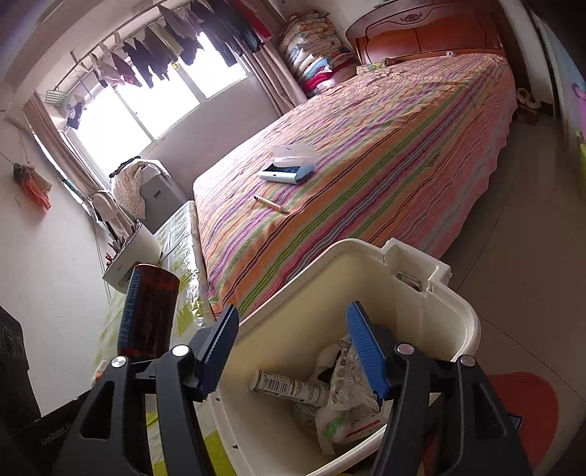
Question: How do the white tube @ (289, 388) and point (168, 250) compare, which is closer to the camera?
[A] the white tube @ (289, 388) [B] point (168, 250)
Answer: A

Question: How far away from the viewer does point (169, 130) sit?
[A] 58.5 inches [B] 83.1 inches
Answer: B

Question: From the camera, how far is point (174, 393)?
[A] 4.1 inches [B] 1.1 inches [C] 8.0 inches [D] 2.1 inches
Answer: D

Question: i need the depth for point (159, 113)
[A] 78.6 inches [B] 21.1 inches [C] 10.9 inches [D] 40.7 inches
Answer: A

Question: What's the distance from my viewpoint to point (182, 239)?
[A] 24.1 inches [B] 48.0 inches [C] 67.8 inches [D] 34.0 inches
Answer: A

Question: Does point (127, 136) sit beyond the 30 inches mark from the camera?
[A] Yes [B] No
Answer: A

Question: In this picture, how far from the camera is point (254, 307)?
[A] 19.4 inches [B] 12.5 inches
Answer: B

